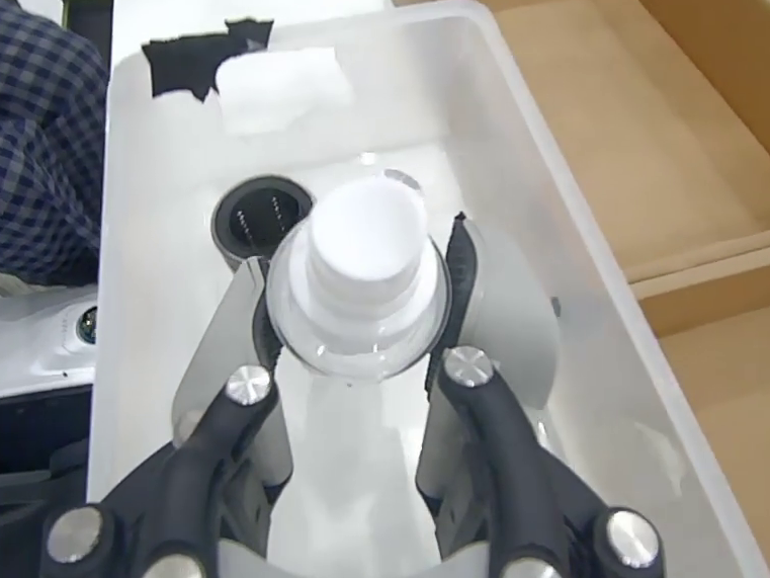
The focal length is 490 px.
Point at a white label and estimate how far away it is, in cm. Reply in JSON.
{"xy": [281, 90], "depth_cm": 26.6}
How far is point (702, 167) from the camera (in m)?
0.31
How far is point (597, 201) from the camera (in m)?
0.30
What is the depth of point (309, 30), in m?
0.24
